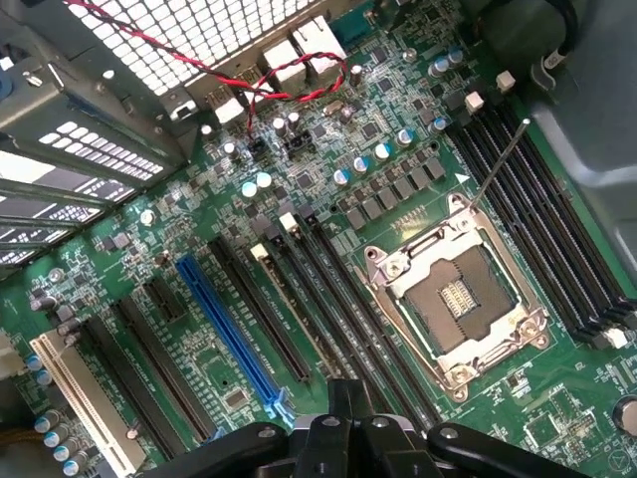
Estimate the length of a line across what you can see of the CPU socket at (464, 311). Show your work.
Real size ≈ 8.4 cm
Edge pixels: (418, 236), (496, 363)
Size in the image = √((496 − 418)² + (363 − 236)²) = 149 px
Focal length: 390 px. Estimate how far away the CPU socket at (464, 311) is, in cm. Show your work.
Distance = focal length × real size / size in the image = 390 × 8.4 / 149 = 22.0 cm
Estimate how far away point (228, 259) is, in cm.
20.7
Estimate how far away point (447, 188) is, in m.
0.221
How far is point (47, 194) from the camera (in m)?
0.157
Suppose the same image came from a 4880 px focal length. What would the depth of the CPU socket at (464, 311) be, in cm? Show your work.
Distance = focal length × real size / size in the image = 4880 × 8.4 / 149 = 275.1 cm
